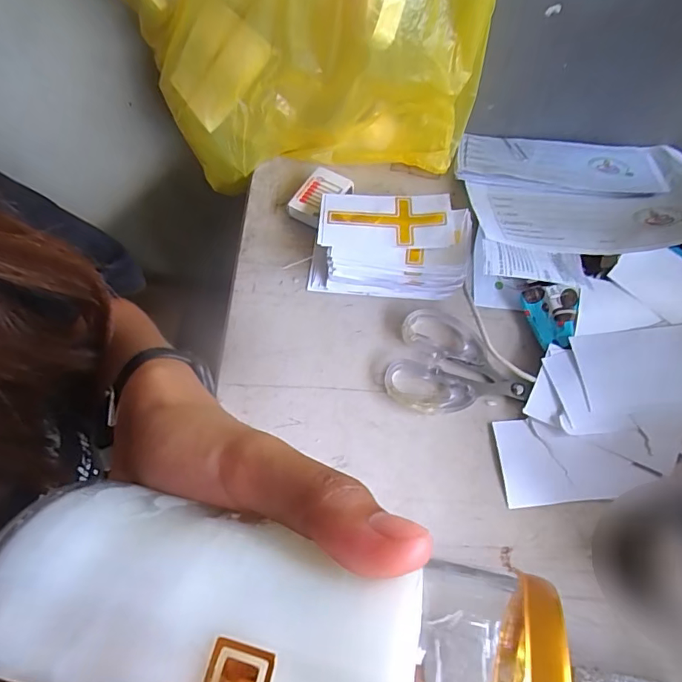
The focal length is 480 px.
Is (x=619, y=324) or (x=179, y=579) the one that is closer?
(x=179, y=579)

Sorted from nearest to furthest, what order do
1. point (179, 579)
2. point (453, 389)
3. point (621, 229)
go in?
1. point (179, 579)
2. point (453, 389)
3. point (621, 229)

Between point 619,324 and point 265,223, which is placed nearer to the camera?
point 619,324

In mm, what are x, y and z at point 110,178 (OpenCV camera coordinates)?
(-309, -219, 651)

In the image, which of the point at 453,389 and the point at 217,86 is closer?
the point at 453,389

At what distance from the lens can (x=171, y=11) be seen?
1.212 feet

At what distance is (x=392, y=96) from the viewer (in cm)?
38.9

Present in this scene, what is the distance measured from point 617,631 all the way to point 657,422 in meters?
0.139

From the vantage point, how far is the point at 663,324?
0.360m

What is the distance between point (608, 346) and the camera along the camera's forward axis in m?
0.357

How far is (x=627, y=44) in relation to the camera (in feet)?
1.383

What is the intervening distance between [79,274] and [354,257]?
201 mm

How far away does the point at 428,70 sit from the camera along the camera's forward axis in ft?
1.175

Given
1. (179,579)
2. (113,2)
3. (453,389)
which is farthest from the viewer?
(113,2)

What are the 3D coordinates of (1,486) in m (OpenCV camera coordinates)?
(-0.129, 0.056, 0.185)

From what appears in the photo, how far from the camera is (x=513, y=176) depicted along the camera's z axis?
1.447 feet

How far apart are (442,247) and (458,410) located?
0.418 feet

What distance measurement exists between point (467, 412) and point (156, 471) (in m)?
0.248

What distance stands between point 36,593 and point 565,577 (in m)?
0.304

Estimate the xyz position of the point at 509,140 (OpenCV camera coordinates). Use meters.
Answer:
(0.172, -0.204, 0.487)

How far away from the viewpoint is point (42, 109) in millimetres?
564

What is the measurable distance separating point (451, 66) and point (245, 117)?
17.4cm

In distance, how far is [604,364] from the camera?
353 millimetres
